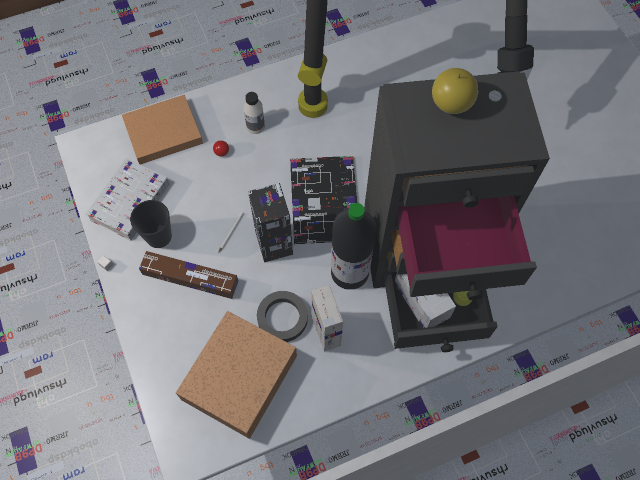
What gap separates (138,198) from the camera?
1690 millimetres

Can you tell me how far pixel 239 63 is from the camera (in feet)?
9.132

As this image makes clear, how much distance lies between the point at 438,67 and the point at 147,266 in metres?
0.912

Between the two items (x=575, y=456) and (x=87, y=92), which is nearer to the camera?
(x=575, y=456)

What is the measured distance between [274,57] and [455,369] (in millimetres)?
1654

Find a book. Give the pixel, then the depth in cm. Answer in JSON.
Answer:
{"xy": [320, 195], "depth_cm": 172.3}

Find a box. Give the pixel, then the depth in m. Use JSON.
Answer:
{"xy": [189, 274], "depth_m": 1.605}

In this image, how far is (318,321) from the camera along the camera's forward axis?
1495 mm

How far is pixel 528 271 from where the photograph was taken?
1237 mm

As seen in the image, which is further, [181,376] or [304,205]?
[304,205]

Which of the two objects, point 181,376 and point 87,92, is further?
point 87,92

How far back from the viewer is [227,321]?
1.526 meters

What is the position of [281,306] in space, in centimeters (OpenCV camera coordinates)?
(-8.6, 14.9, 161.5)

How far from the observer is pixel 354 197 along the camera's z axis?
1721 mm

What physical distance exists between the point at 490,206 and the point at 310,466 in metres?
1.141

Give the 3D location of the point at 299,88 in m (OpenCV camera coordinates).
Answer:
(-0.053, -0.393, 1.865)

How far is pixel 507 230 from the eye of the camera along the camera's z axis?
1.331 m

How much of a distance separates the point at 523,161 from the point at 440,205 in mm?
223

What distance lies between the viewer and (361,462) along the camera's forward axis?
4.255ft
